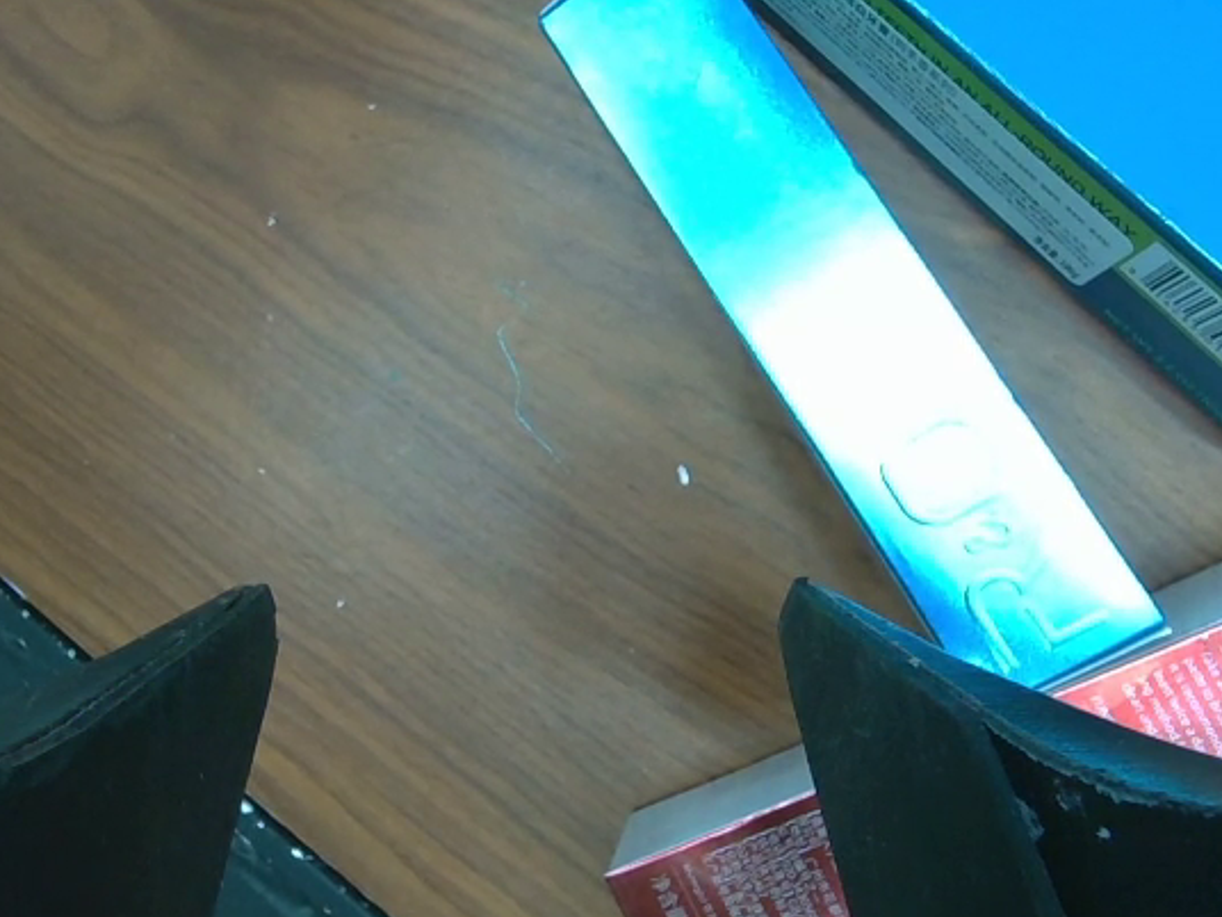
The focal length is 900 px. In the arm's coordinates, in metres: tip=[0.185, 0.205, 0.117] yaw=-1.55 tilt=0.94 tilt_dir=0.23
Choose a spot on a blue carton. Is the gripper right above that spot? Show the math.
Blue carton: at (1065, 71)
Where the gripper would land: (629, 571)
Offset right in the picture ≈ 0.097 m
Offset up in the picture ≈ 0.105 m
Picture right, in the arm's axes = (cos(yaw), sin(yaw)) = (cos(-1.55), sin(-1.55)) = (0.021, -1.000)
Picture up, in the arm's axes = (-sin(yaw), cos(yaw)) = (1.000, 0.021)
Move = offset right × picture right + offset up × picture up = 0.097 × (0.021, -1.000) + 0.105 × (1.000, 0.021) = (0.107, -0.095) m
Target = tip + move = (0.185, 0.205) + (0.107, -0.095) = (0.292, 0.110) m
Length of the move = √(0.107² + (-0.095)²) = 0.143 m
Lined up (within 0.02 m)? 0.143 ≥ 0.02, so no
